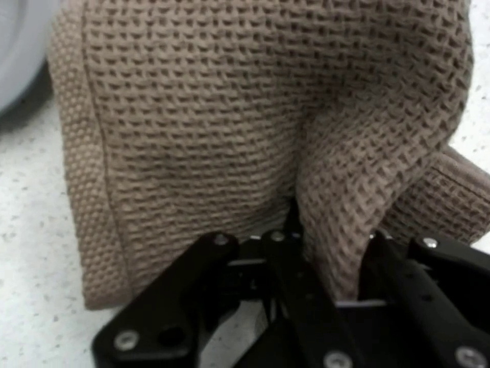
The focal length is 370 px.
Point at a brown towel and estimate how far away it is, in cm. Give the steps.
Location: (242, 102)
Opposite edges: (65, 155), (447, 139)
Apparent size = √((447 - 65)² + (155 - 139)²) = 382 px
Physical size ≈ 12.0 cm
Depth = focal length · physical size / apparent size = 370 · 12.0 / 382 = 11.6 cm
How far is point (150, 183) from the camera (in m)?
0.13
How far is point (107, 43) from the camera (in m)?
0.11
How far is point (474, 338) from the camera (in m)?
0.07
